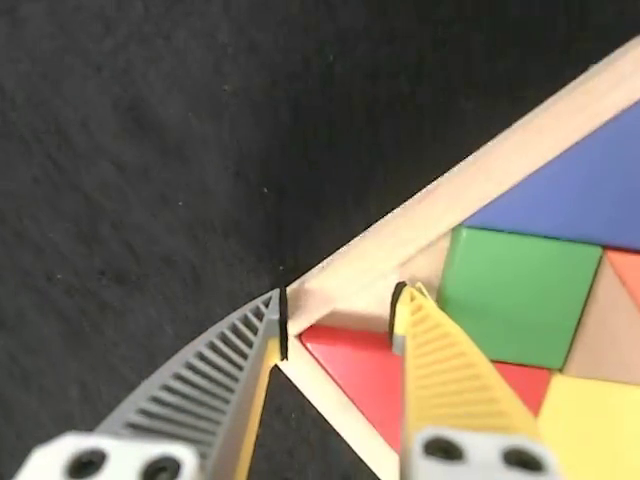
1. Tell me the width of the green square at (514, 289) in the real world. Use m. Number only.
0.035
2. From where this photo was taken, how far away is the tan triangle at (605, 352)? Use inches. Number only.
4.6
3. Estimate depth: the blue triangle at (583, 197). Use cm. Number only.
10.7
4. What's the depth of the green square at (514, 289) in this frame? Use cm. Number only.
11.4
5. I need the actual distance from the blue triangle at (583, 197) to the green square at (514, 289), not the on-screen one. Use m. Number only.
0.027
